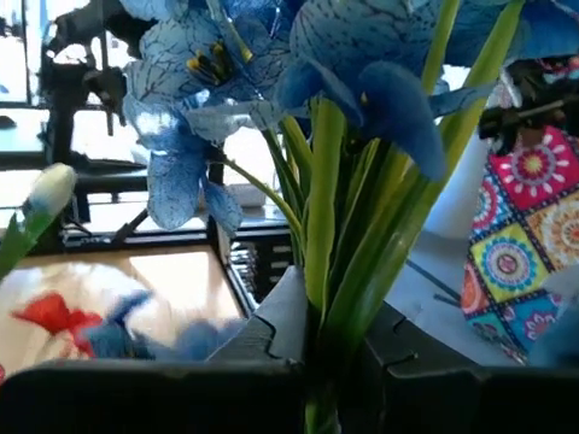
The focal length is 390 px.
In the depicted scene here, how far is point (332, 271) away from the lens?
8.5cm

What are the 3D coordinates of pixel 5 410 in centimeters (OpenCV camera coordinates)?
(-2.6, 1.8, 3.4)

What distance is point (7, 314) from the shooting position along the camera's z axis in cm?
62.4

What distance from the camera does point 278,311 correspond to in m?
0.078

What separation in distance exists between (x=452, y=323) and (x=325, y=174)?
2605 millimetres

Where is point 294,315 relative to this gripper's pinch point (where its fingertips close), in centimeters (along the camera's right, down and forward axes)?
(-0.4, -0.1, -3.3)

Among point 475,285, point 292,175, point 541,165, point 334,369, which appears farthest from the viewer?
point 475,285

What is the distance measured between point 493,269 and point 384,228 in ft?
7.570

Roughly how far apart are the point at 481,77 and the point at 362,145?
28mm

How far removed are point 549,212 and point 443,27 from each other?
2.119 metres

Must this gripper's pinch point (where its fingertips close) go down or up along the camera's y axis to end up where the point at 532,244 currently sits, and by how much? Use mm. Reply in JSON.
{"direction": "down", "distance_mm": 111}

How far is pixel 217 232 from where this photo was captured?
3.020ft

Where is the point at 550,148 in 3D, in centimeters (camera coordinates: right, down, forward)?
(118.6, -31.0, 182.7)

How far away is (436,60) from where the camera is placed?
0.083 metres

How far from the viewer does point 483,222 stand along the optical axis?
2.141m

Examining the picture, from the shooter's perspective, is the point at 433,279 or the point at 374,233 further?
the point at 433,279

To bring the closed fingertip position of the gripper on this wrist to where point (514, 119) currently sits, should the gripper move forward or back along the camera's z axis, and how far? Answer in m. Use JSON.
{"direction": "forward", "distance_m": 0.592}

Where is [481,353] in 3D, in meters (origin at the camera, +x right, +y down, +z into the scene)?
(1.039, 0.743, 2.149)

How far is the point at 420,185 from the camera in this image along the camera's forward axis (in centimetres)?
7.7

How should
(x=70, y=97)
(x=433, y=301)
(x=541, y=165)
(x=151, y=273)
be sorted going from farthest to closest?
(x=433, y=301) > (x=541, y=165) > (x=151, y=273) > (x=70, y=97)

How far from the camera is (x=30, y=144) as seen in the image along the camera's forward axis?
3.722ft

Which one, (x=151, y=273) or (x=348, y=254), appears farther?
(x=151, y=273)

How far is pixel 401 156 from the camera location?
80 mm

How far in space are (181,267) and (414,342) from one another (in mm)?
824

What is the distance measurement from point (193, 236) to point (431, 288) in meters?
2.267

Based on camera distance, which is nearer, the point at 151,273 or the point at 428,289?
the point at 151,273

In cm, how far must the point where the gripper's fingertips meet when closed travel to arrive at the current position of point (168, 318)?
61.8
